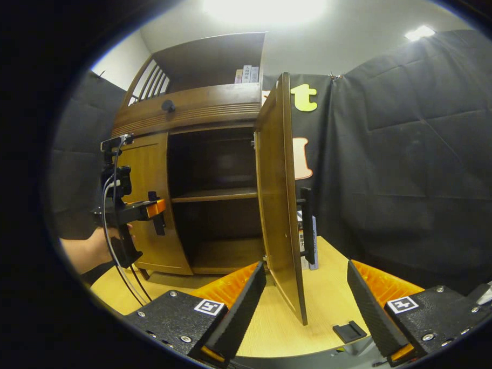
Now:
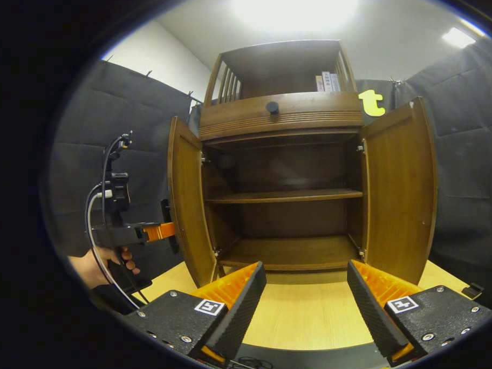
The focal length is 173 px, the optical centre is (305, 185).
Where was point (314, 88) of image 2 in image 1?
[231, 82]
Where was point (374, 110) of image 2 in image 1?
[306, 105]
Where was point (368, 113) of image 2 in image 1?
[298, 107]
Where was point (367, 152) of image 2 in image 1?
[256, 147]
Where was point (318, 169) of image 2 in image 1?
[230, 167]
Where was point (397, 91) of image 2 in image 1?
[333, 85]
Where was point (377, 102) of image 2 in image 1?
[310, 96]
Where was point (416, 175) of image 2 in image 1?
[276, 171]
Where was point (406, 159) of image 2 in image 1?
[272, 152]
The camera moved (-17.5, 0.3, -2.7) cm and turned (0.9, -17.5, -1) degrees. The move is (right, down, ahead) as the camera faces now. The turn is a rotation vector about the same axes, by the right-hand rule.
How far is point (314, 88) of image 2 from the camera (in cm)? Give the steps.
Match in image 1: (231, 82)
Lens distortion: too large to triangulate
Estimated depth ≈ 79.2 cm
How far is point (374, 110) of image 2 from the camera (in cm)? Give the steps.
Match in image 1: (306, 105)
Lens distortion: too large to triangulate
Estimated depth ≈ 122.2 cm
